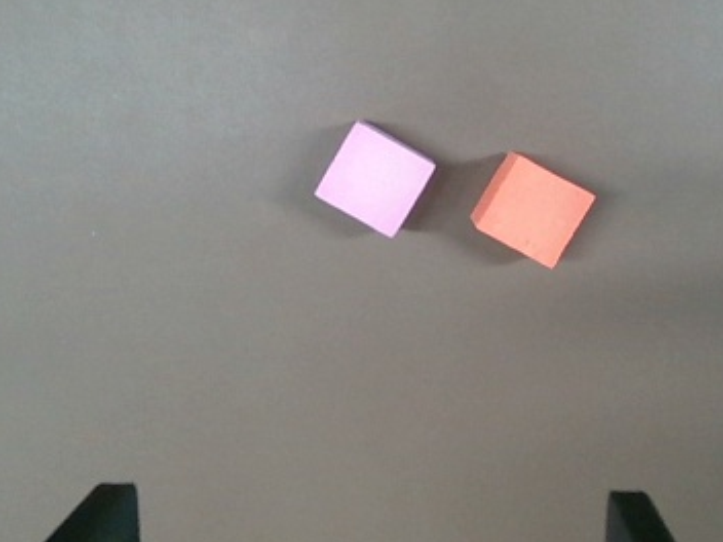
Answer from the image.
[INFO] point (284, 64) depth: 0.599 m
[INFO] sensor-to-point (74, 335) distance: 0.652 m
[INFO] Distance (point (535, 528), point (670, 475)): 0.120 m
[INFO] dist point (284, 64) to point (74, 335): 0.272 m
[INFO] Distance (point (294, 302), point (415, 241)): 0.107 m
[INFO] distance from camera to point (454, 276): 0.623 m
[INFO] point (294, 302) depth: 0.636 m
